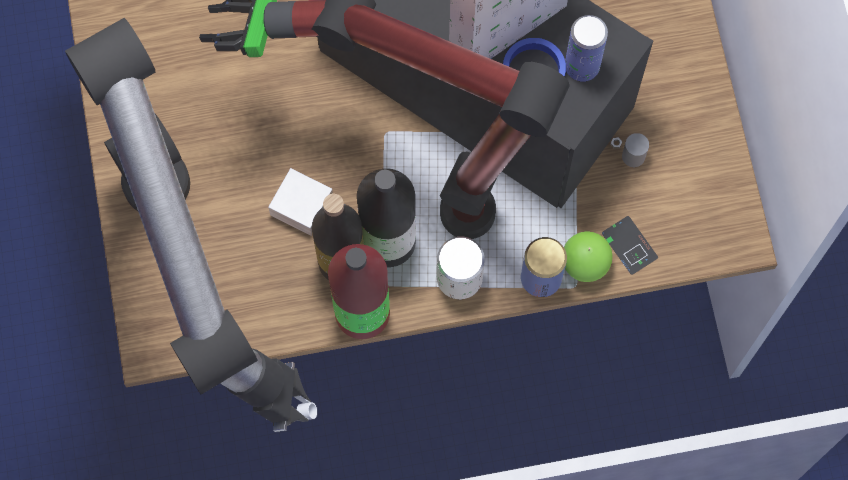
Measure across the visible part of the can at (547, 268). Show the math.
Real size: about 6.3 cm
Opposite edges: (523, 262), (563, 272)
Size in pixels = sqrt((563 - 523)^2 + (272 - 262)^2) = 41 px
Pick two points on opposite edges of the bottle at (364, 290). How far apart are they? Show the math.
Real size: about 8.5 cm
Opposite edges: (331, 293), (388, 289)
Size in pixels = sqrt((388 - 331)^2 + (293 - 289)^2) = 57 px
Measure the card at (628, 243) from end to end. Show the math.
Real size: about 8.4 cm
Opposite edges: (614, 224), (645, 266)
Size in pixels = sqrt((645 - 614)^2 + (266 - 224)^2) = 52 px
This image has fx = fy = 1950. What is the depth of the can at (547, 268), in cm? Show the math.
Distance from the camera = focal length * real size / size in pixels = 1950 * 6.3 / 41 = 299.6 cm
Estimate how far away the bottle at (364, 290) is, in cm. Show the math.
Distance from the camera = focal length * real size / size in pixels = 1950 * 8.5 / 57 = 290.8 cm
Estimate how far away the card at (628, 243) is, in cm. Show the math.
Distance from the camera = focal length * real size / size in pixels = 1950 * 8.4 / 52 = 315.0 cm
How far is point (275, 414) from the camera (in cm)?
273.3
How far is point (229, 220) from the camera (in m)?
3.151
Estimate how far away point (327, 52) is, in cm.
321.5
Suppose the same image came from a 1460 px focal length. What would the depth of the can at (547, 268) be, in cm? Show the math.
Distance from the camera = focal length * real size / size in pixels = 1460 * 6.3 / 41 = 224.3 cm
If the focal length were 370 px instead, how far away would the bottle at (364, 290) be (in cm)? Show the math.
Distance from the camera = focal length * real size / size in pixels = 370 * 8.5 / 57 = 55.2 cm
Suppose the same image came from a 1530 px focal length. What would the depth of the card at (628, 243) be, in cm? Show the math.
Distance from the camera = focal length * real size / size in pixels = 1530 * 8.4 / 52 = 247.2 cm
